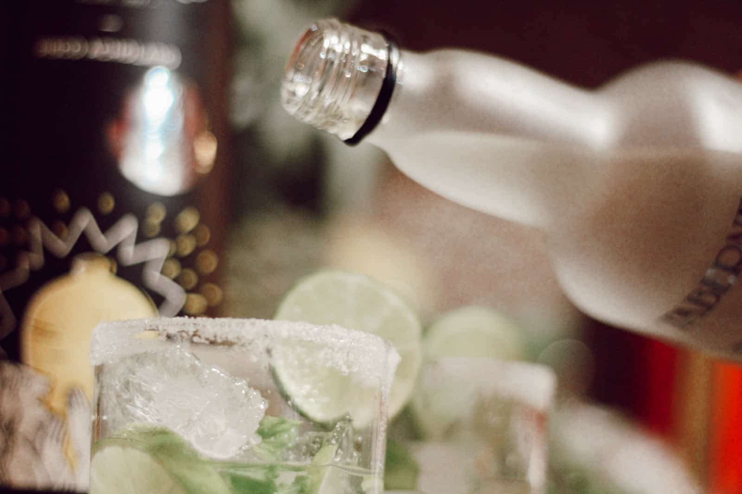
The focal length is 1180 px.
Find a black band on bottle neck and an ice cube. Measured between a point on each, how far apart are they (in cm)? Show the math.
Black band on bottle neck: pixel (382, 94), depth ≈ 30.8 cm
Ice cube: pixel (185, 399), depth ≈ 27.1 cm
Gap across the image ≈ 8.8 cm
Depth gap = 30.8 - 27.1 = 3.7 cm
Distance = √(gap across the image² + depth gap²) = √(8.8² + 3.7²) = 9.5 cm
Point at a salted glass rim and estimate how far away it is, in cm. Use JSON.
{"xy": [243, 339], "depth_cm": 27.2}
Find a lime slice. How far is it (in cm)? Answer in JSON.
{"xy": [360, 316], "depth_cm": 38.1}
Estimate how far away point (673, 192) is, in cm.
31.4
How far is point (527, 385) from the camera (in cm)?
37.8
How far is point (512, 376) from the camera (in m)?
0.376
